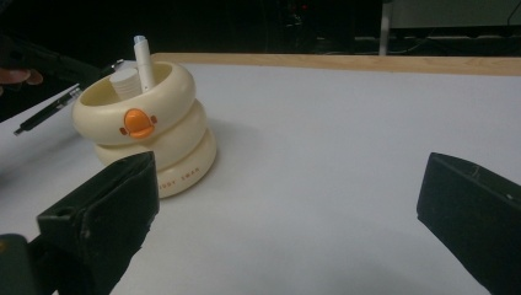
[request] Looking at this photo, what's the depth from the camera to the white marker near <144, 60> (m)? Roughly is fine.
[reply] 0.22 meters
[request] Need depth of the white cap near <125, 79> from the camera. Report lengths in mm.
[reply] 232 millimeters
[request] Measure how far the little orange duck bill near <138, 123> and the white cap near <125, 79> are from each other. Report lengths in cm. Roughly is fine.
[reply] 7 centimeters
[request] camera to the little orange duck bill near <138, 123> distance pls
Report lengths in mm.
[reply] 191 millimeters
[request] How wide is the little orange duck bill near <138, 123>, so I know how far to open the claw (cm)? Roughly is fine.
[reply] 2 centimeters
